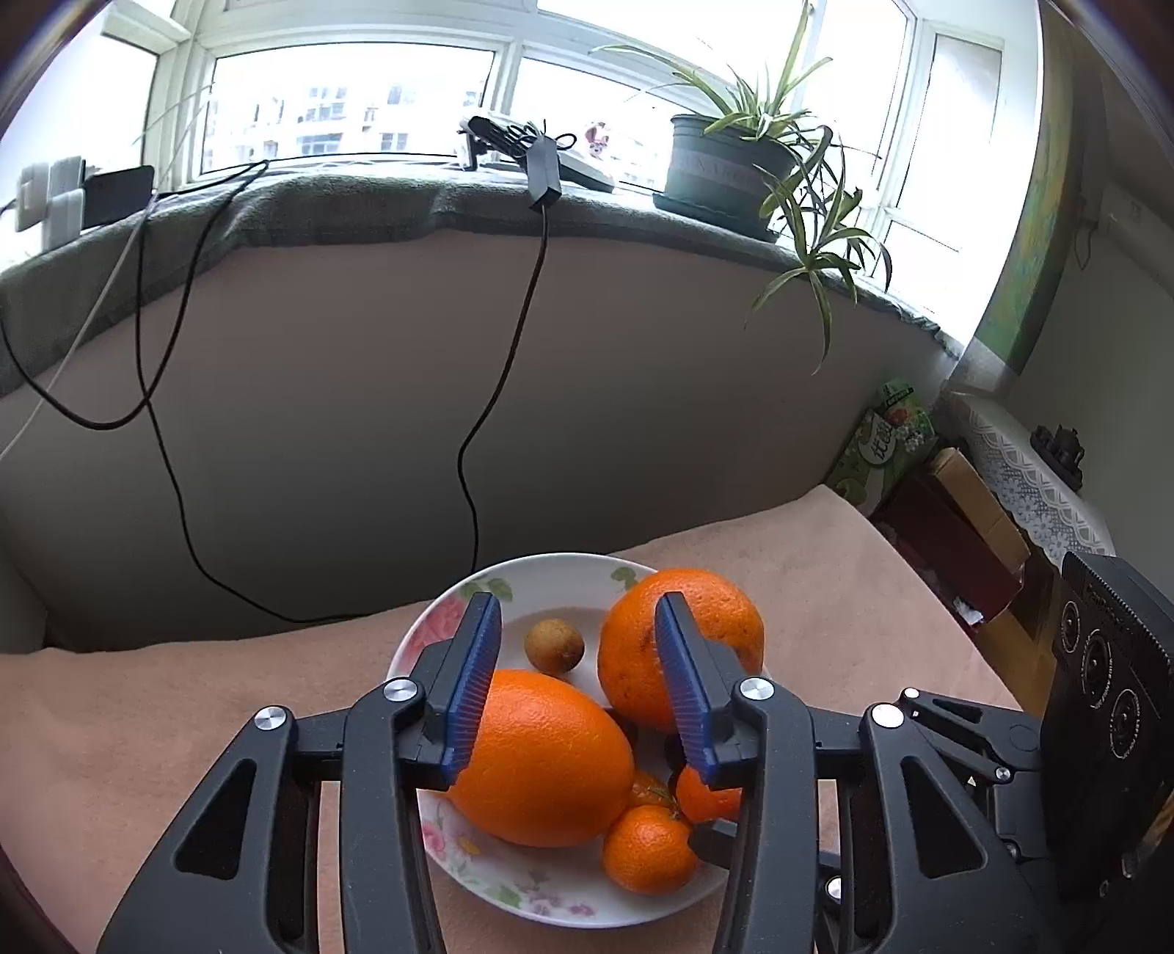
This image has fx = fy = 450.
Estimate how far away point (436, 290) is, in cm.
25.5
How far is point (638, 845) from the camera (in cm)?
11.3
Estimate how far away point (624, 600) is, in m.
0.186
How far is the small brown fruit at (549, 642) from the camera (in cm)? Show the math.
Actual size ≈ 2.7 cm
Edge pixels: (533, 626), (574, 667)
Size in pixels = √((574 - 533)² + (667 - 626)²) = 58 px
Distance = focal length × actual size / size in pixels = 450 × 2.7 / 58 = 20.9 cm
